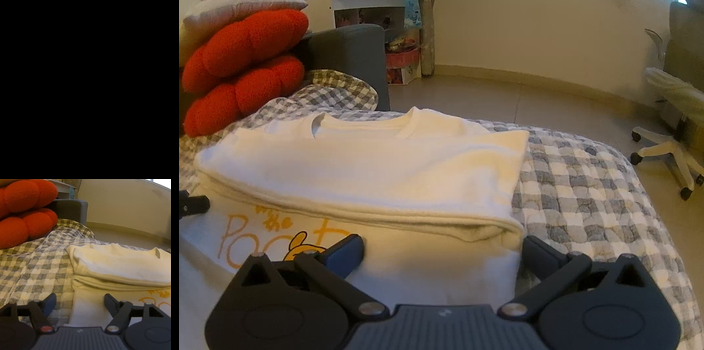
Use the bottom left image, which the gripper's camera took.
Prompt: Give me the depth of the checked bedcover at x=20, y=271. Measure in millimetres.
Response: Looks like 223 millimetres.

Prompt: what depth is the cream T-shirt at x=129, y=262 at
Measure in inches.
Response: The camera is 9.5 inches from the cream T-shirt at x=129, y=262.

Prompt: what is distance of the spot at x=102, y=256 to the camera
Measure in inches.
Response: Depth: 9.4 inches.

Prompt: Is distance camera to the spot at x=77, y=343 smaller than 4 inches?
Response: Yes.

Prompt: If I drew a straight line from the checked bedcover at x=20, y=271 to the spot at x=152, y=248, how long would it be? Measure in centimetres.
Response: Approximately 175.4 centimetres.

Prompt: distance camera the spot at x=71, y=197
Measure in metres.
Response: Maybe 1.497 metres.

